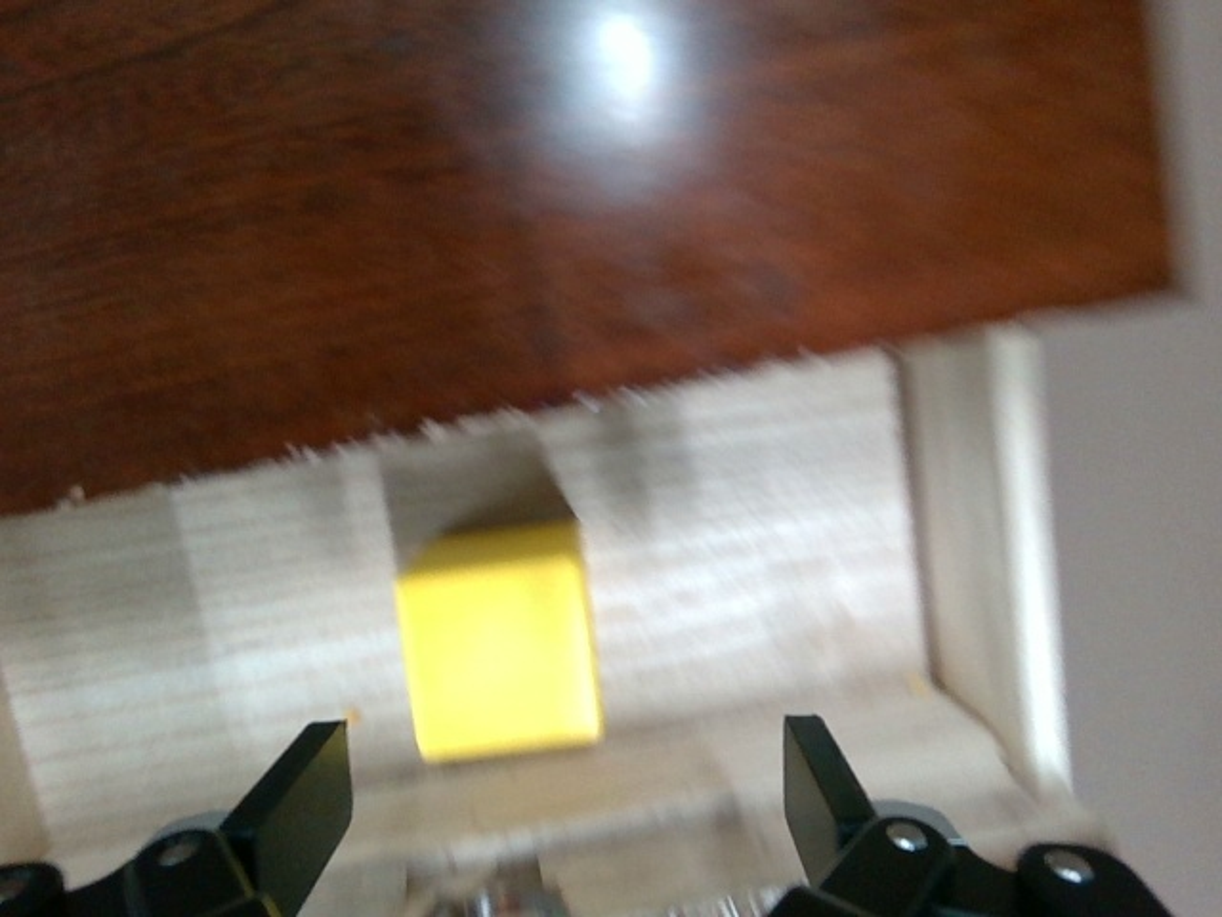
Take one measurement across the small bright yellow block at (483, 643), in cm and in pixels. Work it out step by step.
Physical size ≈ 5.1 cm
Endpoints: (401, 654), (593, 629)
Size in the image = √((593 − 401)² + (654 − 629)²) = 194 px
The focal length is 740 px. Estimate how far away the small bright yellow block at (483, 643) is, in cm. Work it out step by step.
Depth = focal length × physical size / size in the image = 740 × 5.1 / 194 = 19.5 cm
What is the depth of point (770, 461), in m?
0.24
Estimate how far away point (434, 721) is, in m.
0.19
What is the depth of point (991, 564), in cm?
20.8
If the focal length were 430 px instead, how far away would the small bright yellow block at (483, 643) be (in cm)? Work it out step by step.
Depth = focal length × physical size / size in the image = 430 × 5.1 / 194 = 11.3 cm
